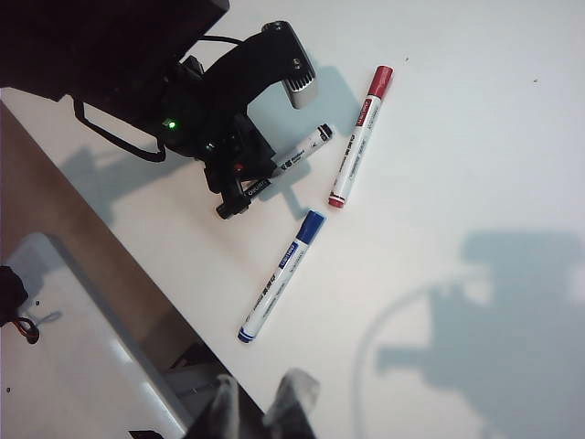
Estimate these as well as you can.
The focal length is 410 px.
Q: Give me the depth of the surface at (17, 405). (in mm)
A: 486
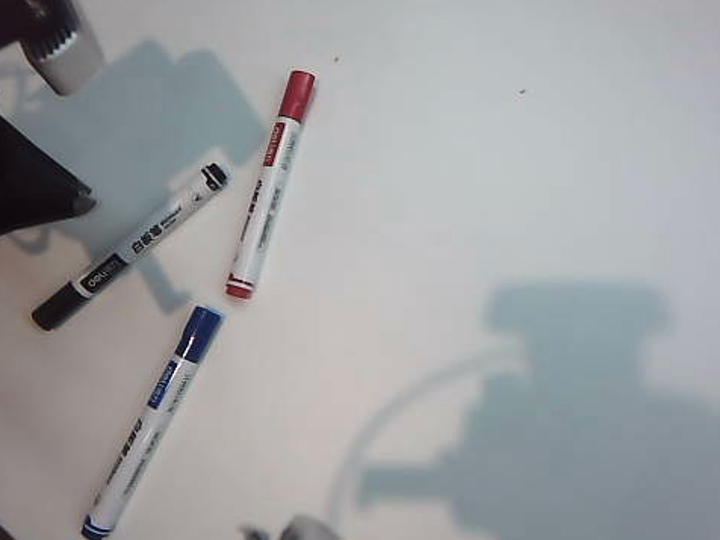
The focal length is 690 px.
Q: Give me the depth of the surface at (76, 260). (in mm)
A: 429
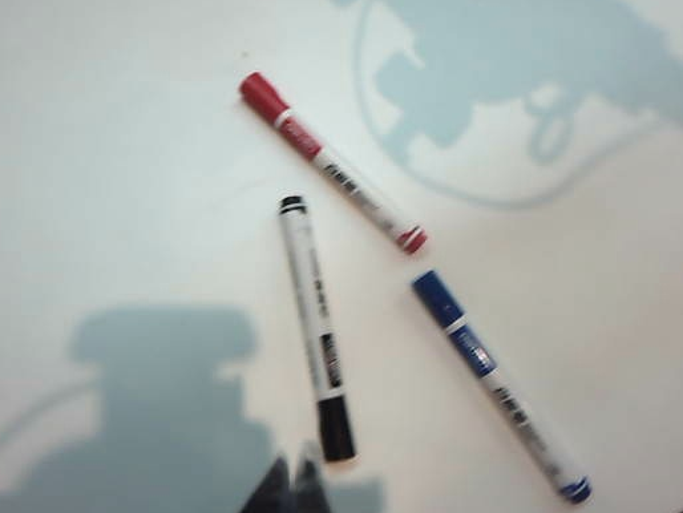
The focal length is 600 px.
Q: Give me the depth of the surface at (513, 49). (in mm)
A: 400
